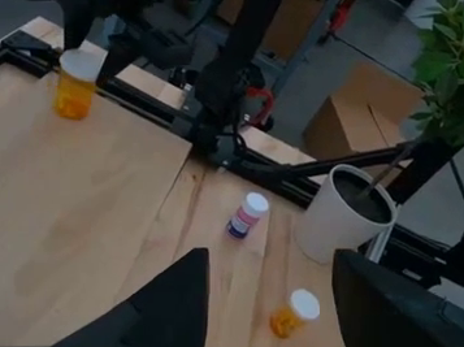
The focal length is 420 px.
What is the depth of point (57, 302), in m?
0.332
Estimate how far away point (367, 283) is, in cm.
8.5
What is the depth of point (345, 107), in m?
2.620
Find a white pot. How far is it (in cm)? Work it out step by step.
Location: (333, 228)
Opposite edges: (317, 193), (364, 241)
Apparent size = √((364 − 317)² + (241 − 193)²) = 67 px
Real size ≈ 10.9 cm
Depth = focal length × real size / apparent size = 420 × 10.9 / 67 = 68.3 cm
